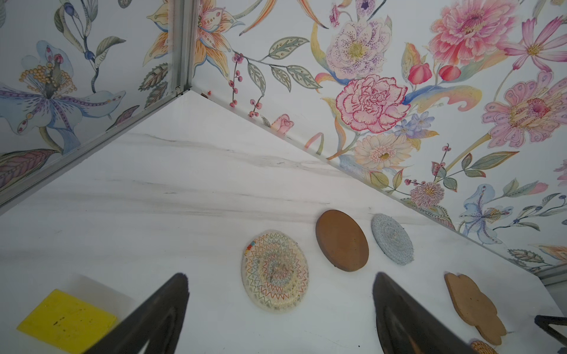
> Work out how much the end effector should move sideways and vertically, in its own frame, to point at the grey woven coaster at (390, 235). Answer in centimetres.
23.8 cm to the right; 22.0 cm down.
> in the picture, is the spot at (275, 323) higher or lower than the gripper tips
Lower.
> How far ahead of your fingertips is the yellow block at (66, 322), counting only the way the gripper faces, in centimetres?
About 3.4 cm.
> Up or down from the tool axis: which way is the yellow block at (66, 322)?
Down.
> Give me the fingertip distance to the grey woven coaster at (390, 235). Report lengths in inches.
About 16.4 in.
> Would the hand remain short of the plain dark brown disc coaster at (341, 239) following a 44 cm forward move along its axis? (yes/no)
No.
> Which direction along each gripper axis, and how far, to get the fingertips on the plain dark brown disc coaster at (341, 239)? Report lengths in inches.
4.4 in to the right; 7.1 in down; 8.4 in forward.
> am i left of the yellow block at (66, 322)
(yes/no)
No.
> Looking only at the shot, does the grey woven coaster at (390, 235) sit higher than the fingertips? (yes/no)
Yes.
